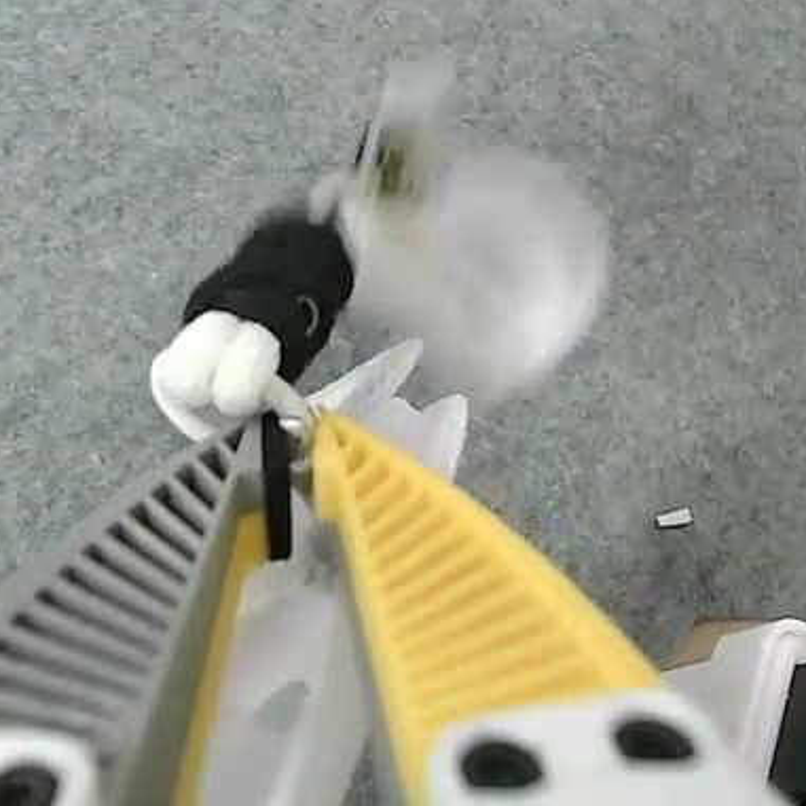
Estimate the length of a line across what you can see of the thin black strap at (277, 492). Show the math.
Actual size: about 1.9 cm
Endpoints: (277, 415), (277, 561)
Size in pixels = 561 - 415 = 146 px
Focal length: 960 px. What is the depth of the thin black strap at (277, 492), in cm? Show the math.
Depth = focal length * actual size / size in pixels = 960 * 1.9 / 146 = 12.5 cm
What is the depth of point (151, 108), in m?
0.398
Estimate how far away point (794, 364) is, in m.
0.389
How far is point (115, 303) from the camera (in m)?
0.358
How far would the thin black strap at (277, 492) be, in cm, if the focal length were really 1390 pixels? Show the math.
Depth = focal length * actual size / size in pixels = 1390 * 1.9 / 146 = 18.1 cm
